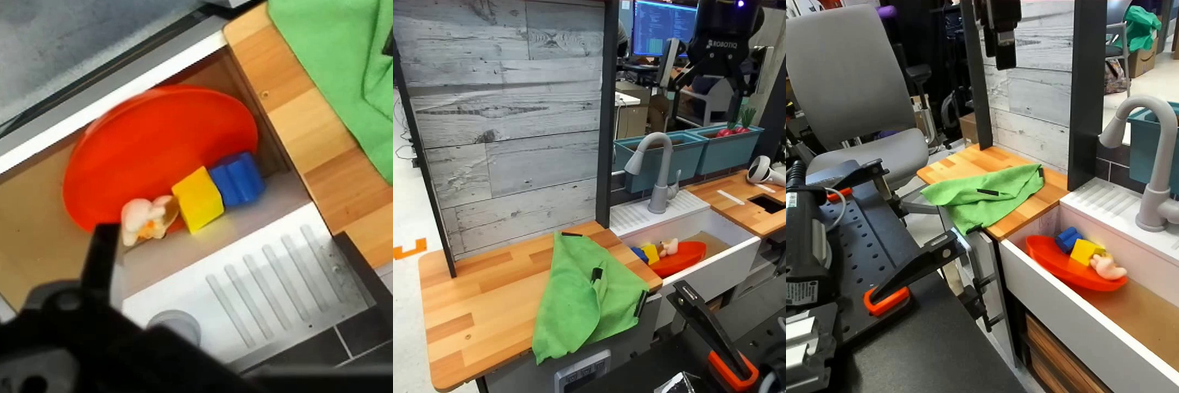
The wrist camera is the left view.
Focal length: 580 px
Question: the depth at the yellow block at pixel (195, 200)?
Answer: 54.9 centimetres

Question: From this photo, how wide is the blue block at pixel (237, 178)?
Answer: 4.1 centimetres

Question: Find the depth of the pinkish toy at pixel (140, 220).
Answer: 53.6 centimetres

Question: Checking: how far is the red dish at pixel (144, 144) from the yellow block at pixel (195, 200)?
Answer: 7.5 centimetres

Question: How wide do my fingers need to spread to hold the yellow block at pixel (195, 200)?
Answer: 4.1 centimetres

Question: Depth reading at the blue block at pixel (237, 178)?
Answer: 52.9 centimetres

